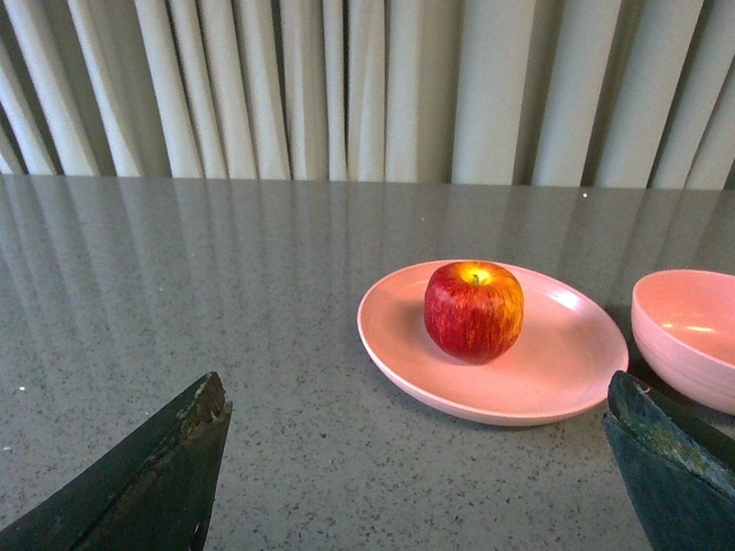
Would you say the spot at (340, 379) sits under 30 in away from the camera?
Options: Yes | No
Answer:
Yes
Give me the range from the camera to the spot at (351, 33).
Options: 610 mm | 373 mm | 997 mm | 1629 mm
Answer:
610 mm
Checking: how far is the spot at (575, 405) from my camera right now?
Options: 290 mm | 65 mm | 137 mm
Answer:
290 mm
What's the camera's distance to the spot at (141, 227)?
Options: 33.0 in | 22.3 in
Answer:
22.3 in
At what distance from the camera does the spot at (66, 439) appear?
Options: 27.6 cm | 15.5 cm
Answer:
27.6 cm
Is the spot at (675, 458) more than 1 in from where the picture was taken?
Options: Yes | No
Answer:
Yes
